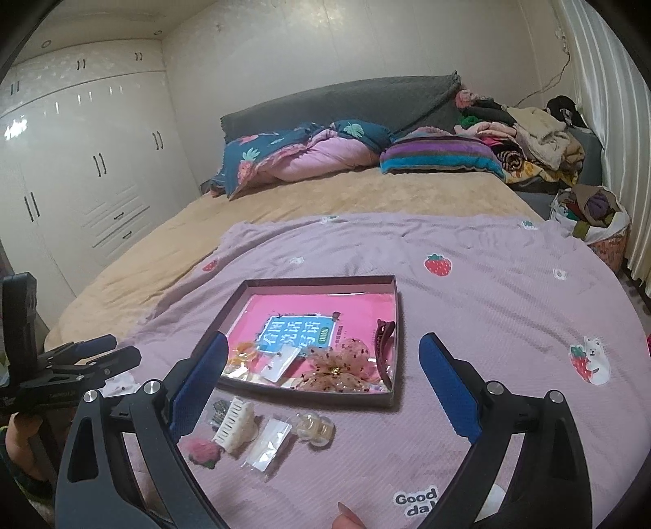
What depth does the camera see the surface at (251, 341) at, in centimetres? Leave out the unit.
38.7
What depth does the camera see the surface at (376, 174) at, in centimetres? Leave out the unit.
116.7
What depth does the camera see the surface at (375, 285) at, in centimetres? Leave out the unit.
43.7
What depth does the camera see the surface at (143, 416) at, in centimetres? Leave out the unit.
5.3
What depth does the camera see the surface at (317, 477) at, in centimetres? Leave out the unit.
20.0
